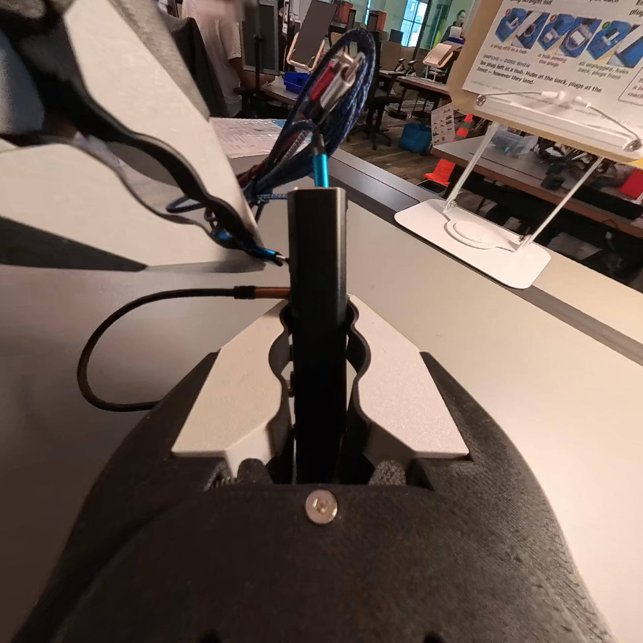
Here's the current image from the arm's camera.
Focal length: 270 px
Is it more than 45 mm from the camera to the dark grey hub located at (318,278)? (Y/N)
Y
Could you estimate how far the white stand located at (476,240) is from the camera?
About 424 mm.
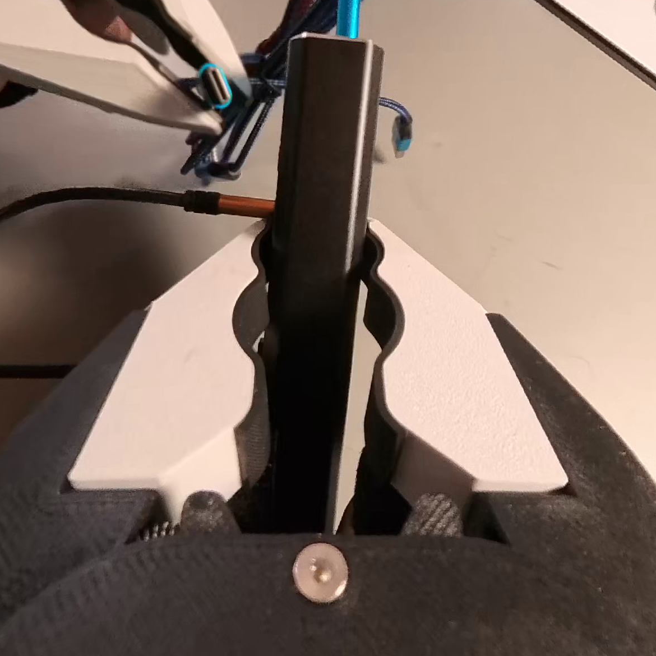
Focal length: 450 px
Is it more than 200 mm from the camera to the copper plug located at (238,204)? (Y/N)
N
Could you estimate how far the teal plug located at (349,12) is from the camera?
About 105 mm.
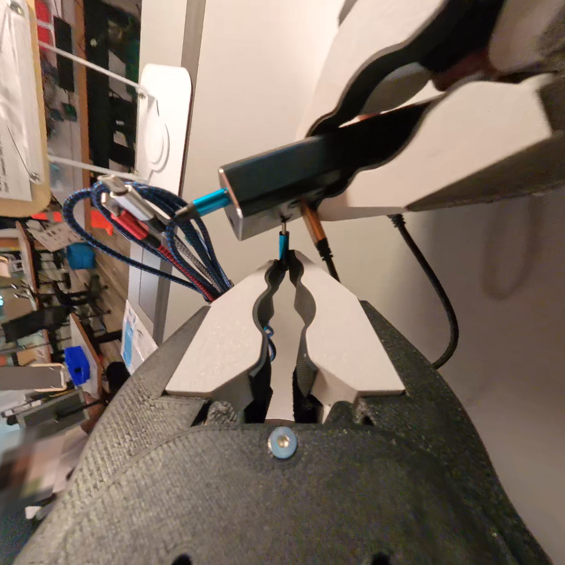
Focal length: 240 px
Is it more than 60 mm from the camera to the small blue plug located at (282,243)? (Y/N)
Y
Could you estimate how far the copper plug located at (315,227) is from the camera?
About 132 mm.
